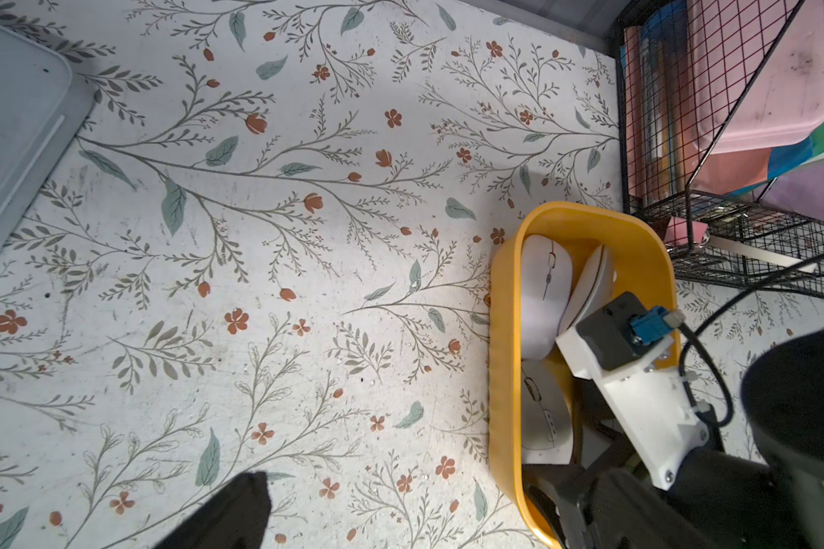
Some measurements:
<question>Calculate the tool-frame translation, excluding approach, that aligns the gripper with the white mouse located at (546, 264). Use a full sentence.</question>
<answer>The gripper should go 0.104 meters to the right and 0.028 meters down.</answer>
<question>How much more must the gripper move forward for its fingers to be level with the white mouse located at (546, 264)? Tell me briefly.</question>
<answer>Roughly 0.216 meters ahead of the tips.</answer>
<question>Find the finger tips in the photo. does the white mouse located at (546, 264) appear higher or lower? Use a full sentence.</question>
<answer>The white mouse located at (546, 264) is higher in the photo.</answer>
